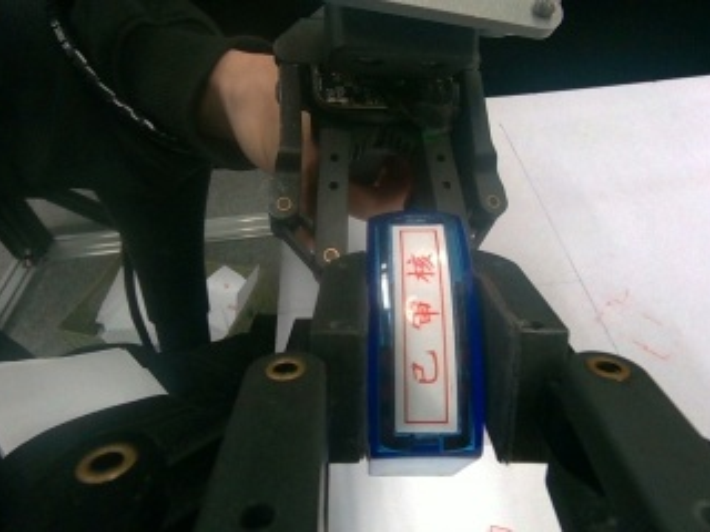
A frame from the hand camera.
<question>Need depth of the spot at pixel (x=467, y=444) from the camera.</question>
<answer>82 millimeters</answer>
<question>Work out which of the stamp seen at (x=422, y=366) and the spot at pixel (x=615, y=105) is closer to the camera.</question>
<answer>the stamp seen at (x=422, y=366)</answer>
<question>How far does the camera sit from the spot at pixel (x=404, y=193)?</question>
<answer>196 millimeters</answer>
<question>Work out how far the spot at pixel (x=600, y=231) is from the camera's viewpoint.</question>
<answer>338 millimeters</answer>
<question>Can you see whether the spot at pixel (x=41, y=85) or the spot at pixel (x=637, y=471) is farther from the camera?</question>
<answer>the spot at pixel (x=41, y=85)</answer>
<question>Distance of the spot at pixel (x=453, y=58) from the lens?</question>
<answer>153 millimeters</answer>
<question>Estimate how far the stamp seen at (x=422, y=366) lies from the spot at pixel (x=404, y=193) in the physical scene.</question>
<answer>121 millimeters</answer>
